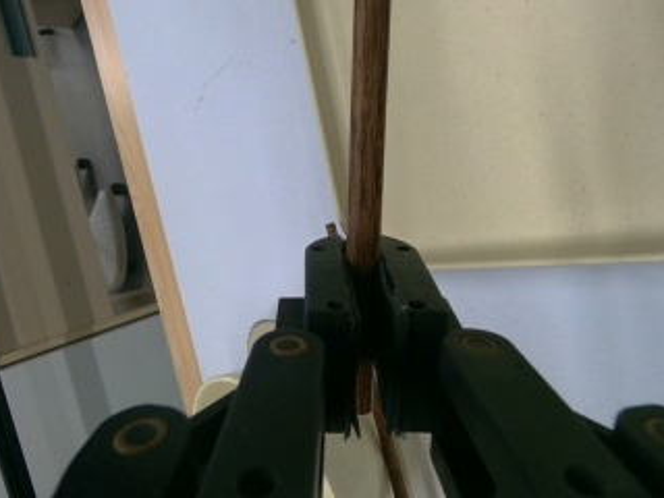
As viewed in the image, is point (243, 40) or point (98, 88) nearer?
point (243, 40)

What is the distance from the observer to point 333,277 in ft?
0.291

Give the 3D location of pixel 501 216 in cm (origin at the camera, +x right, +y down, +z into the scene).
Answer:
(6.6, -1.3, 18.0)

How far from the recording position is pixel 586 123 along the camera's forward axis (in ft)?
0.505

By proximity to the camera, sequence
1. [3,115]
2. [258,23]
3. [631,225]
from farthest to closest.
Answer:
[3,115] → [258,23] → [631,225]

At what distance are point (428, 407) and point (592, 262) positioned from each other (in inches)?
4.12

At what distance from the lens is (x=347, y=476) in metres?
0.195

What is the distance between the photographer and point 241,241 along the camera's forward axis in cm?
30.5

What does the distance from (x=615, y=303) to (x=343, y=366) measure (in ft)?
0.424

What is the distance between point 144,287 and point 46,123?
0.785 meters

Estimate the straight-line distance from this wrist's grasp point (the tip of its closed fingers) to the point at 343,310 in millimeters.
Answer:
35

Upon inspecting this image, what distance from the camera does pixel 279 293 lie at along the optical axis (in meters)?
0.290

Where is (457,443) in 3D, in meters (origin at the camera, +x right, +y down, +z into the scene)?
(0.019, 0.030, 0.071)

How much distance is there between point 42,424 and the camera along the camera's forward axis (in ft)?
3.700

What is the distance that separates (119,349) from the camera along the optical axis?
4.202 feet

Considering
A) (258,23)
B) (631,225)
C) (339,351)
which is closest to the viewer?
(339,351)

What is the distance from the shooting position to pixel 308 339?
7.2 cm

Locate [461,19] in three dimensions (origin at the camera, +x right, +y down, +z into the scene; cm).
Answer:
(4.9, -8.7, 17.2)

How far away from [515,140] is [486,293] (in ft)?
0.211

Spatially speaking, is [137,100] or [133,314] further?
[133,314]

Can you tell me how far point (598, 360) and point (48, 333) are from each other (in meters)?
1.340

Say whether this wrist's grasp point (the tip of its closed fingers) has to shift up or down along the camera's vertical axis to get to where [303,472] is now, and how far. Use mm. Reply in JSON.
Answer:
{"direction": "down", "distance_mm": 18}

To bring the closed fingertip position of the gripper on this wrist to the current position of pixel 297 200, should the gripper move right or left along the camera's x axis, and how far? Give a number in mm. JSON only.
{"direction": "left", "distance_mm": 25}

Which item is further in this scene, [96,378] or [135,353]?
[135,353]

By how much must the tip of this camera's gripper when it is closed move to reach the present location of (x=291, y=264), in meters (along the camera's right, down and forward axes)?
(-0.030, 0.003, 0.162)

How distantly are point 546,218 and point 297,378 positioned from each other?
13.8 centimetres

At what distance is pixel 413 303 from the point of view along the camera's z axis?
8.2 centimetres
